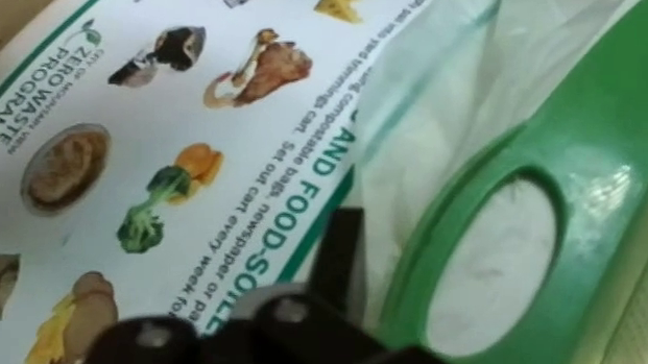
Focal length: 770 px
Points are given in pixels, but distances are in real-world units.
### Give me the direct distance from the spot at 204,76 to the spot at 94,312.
7.3 cm

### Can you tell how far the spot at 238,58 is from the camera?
23.2 cm

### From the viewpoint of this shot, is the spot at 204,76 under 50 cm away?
yep

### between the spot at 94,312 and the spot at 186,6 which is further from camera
the spot at 186,6

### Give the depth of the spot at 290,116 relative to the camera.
21.3 cm

